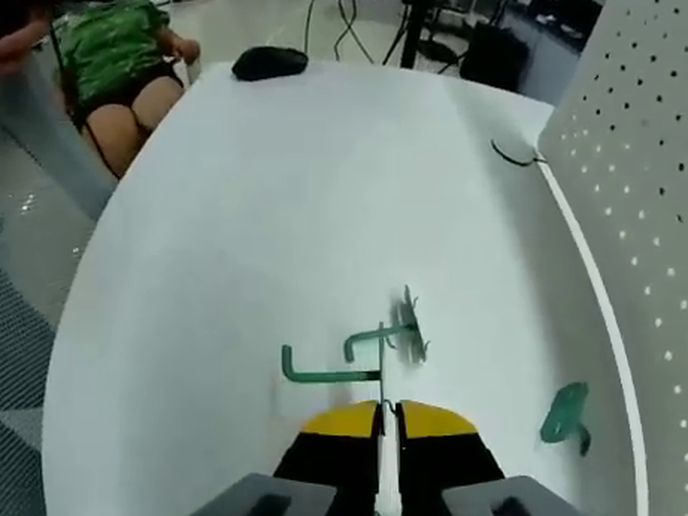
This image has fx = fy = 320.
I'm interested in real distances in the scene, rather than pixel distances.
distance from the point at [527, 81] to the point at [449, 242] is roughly 2359 mm
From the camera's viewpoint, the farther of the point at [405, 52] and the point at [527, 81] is the point at [527, 81].
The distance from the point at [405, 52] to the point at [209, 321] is 760 mm.
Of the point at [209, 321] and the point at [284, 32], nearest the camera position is the point at [209, 321].
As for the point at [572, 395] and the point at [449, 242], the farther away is the point at [449, 242].
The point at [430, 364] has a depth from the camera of 167 mm.
